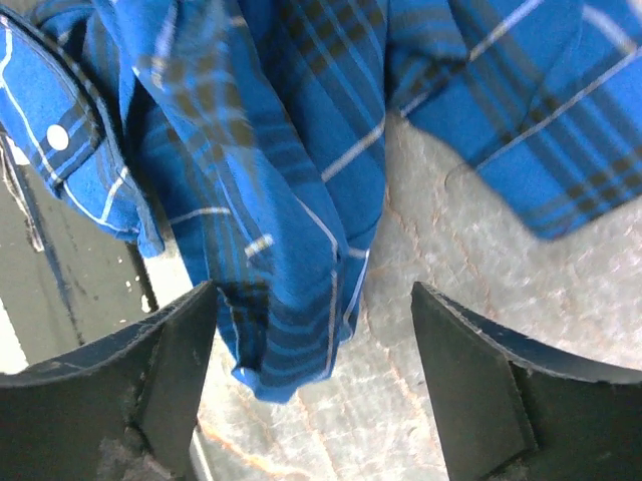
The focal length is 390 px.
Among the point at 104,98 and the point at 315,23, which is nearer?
the point at 315,23

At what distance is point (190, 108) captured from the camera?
0.139 metres

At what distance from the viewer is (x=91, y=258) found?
0.873ft

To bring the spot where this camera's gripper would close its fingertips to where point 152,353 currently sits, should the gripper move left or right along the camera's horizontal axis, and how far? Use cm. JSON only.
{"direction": "left", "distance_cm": 3.5}

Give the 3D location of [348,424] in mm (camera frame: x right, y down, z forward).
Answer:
(20, 122, 261)

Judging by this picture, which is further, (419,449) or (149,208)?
(149,208)

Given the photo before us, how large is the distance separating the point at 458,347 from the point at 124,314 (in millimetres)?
249

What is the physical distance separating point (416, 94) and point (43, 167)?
20.9 centimetres

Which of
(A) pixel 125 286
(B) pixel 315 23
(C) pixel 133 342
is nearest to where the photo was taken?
(C) pixel 133 342

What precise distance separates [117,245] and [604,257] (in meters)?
0.296

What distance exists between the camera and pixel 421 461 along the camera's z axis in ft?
0.326

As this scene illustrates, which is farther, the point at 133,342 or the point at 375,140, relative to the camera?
the point at 375,140

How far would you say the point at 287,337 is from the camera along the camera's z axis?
17.1 centimetres

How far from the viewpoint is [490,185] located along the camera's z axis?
215mm

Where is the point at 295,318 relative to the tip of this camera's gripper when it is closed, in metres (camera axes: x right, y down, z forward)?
(-0.008, 0.012, 0.018)

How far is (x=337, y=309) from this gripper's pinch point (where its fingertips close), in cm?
3.4

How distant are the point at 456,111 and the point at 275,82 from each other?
9.6 centimetres

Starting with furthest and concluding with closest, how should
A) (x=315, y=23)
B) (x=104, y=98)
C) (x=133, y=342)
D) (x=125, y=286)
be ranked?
1. (x=125, y=286)
2. (x=104, y=98)
3. (x=315, y=23)
4. (x=133, y=342)

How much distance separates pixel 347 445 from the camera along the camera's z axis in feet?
0.867

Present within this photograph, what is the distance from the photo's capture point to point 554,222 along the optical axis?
0.663 feet

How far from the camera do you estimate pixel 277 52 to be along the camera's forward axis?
0.184m

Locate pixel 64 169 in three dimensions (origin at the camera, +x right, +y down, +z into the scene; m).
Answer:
(-0.139, -0.039, 0.212)

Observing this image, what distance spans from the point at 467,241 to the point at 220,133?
15.1 cm

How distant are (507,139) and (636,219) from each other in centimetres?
8.3

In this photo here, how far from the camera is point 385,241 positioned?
0.232 meters

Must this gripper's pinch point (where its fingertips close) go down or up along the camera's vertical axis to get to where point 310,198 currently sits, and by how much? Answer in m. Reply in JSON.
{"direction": "up", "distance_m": 0.038}

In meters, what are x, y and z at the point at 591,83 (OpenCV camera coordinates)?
(0.126, -0.073, 0.180)
